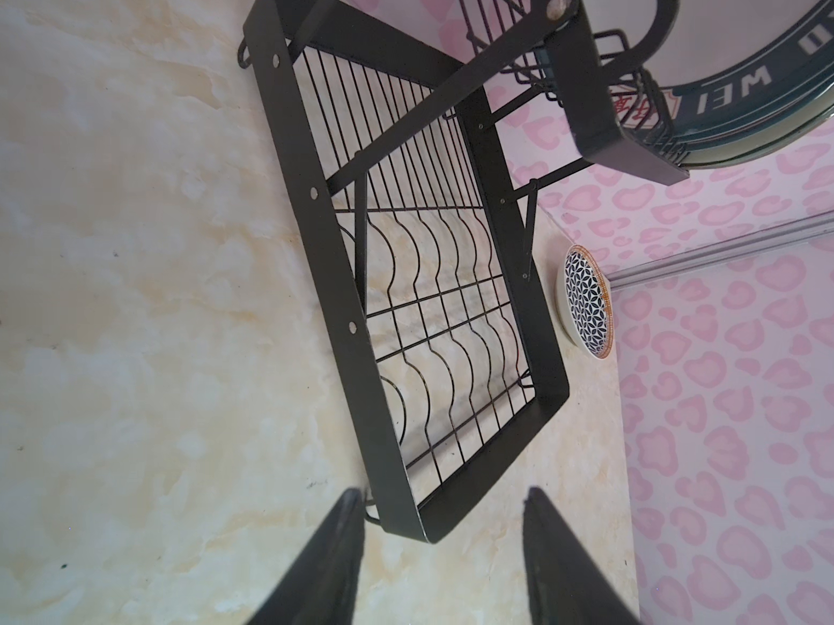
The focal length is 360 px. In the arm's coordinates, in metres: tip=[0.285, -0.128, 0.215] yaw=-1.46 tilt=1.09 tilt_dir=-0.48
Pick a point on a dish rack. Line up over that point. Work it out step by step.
Dish rack: pixel (417, 235)
Where the gripper would land: (204, 473)
Error right in the image ~ 0.156 m
Error up in the image ~ 0.220 m
Image right, in the arm's axes = (cos(yaw), sin(yaw)) = (cos(-1.46), sin(-1.46)) = (0.111, -0.994)
Image up, in the arm's axes = (-sin(yaw), cos(yaw)) = (0.994, 0.111)
Move = error right * image right + error up * image up = 0.156 * (0.111, -0.994) + 0.220 * (0.994, 0.111) = (0.236, -0.131) m
Goal = tip + move = (0.285, -0.128) + (0.236, -0.131) = (0.521, -0.259) m
Distance to move = sqrt(0.236**2 + (-0.131)**2) = 0.270 m
Already lined up (within 0.02 m)? 0.270 >= 0.02, so no
